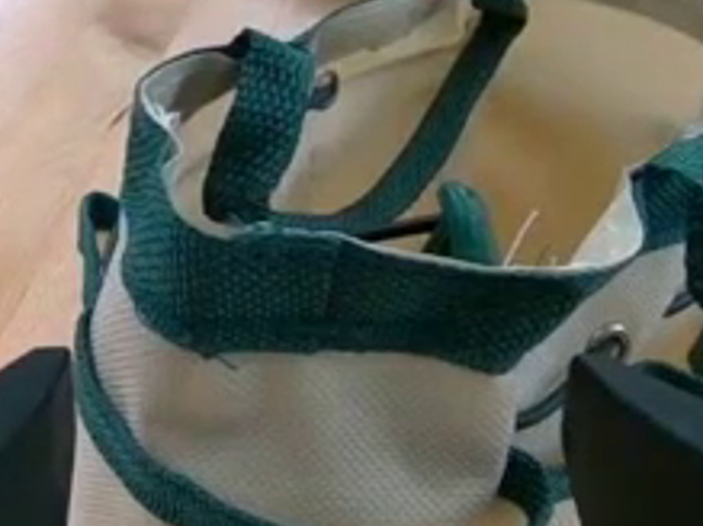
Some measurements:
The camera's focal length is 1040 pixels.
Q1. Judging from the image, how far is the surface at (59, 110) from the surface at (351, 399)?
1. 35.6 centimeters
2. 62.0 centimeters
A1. 1

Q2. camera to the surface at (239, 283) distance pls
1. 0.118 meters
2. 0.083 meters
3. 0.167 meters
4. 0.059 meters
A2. 1

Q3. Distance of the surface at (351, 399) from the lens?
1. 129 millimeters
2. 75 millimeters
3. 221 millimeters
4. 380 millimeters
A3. 1

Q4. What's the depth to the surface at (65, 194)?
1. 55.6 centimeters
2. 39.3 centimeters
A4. 2

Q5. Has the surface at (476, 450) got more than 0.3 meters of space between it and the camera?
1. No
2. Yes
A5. 1

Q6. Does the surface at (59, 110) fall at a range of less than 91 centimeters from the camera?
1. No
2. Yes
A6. 2

